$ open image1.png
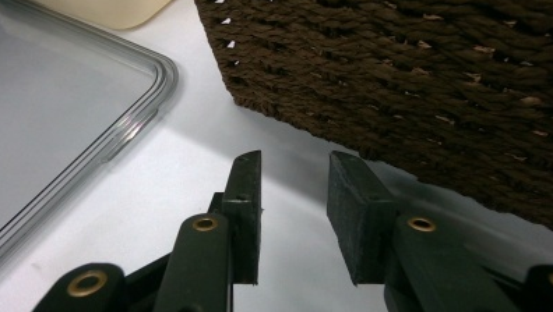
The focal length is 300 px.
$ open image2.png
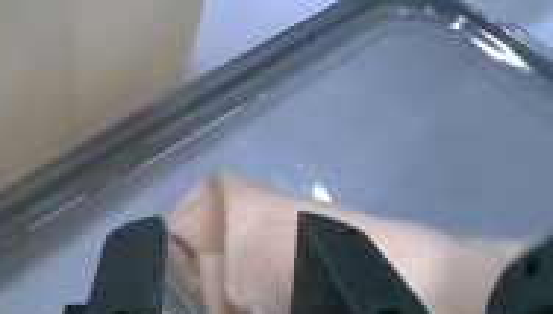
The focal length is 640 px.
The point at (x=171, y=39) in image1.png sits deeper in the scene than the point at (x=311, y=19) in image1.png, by 111mm.
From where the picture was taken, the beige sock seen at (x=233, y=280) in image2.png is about 103mm away.
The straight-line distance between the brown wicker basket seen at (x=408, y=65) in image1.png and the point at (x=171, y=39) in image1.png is 174mm.
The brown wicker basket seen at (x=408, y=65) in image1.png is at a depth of 99mm.
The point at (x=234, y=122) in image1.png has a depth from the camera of 169mm.
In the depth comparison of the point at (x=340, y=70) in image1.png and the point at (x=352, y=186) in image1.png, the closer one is the point at (x=352, y=186) in image1.png.
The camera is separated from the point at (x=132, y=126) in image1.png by 172mm.
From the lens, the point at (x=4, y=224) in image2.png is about 139mm away.
